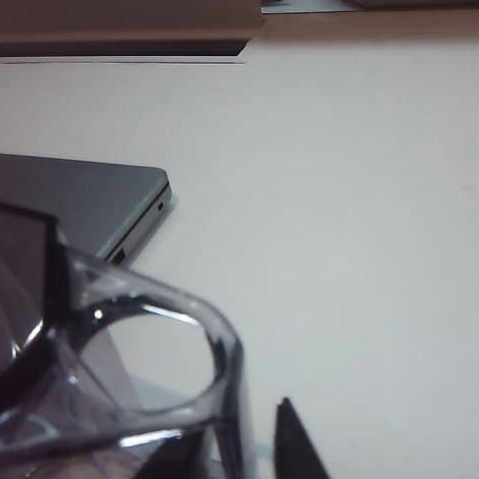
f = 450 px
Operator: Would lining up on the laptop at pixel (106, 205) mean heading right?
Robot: no
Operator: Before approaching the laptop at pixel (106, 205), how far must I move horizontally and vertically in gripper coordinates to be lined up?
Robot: left 9cm, then down 3cm
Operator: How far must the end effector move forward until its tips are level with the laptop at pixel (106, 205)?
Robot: 15cm
